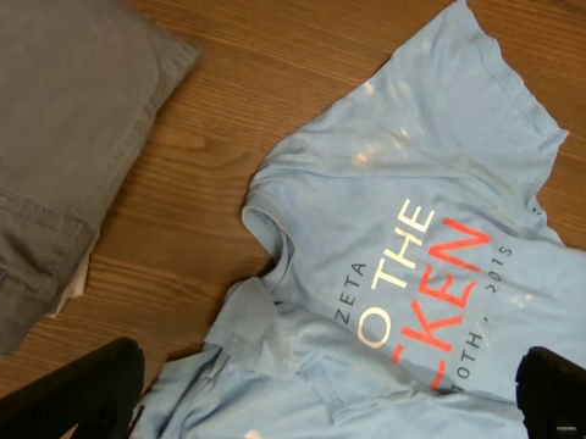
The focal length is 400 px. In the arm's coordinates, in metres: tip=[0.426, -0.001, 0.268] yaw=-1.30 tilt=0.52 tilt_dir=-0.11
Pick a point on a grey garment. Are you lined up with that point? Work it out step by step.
Grey garment: at (65, 71)
Spot straight below the gripper: (270, 264)
Gap right in the image ~ -0.144 m
Gap up in the image ~ 0.136 m
Image right, in the arm's axes = (cos(yaw), sin(yaw)) = (cos(-1.30), sin(-1.30)) = (0.267, -0.964)
Image up, in the arm's axes = (-sin(yaw), cos(yaw)) = (0.964, 0.267)
Move = gap right * image right + gap up * image up = -0.144 * (0.267, -0.964) + 0.136 * (0.964, 0.267) = (0.093, 0.175) m
Goal = tip + move = (0.426, -0.001) + (0.093, 0.175) = (0.519, 0.174) m
Length of the move = sqrt(0.093**2 + 0.175**2) = 0.198 m
Lined up (within 0.02 m)? 0.198 >= 0.02, so no
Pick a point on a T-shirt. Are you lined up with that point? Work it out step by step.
T-shirt: at (427, 281)
Spot straight below the gripper: (270, 264)
Gap right in the image ~ 0.152 m
Gap up in the image ~ -0.017 m
Image right, in the arm's axes = (cos(yaw), sin(yaw)) = (cos(-1.30), sin(-1.30)) = (0.267, -0.964)
Image up, in the arm's axes = (-sin(yaw), cos(yaw)) = (0.964, 0.267)
Move = gap right * image right + gap up * image up = 0.152 * (0.267, -0.964) + (-0.017) * (0.964, 0.267) = (0.024, -0.151) m
Goal = tip + move = (0.426, -0.001) + (0.024, -0.151) = (0.450, -0.152) m
Length of the move = sqrt(0.024**2 + (-0.151)**2) = 0.153 m
Lined up (within 0.02 m)? 0.153 >= 0.02, so no
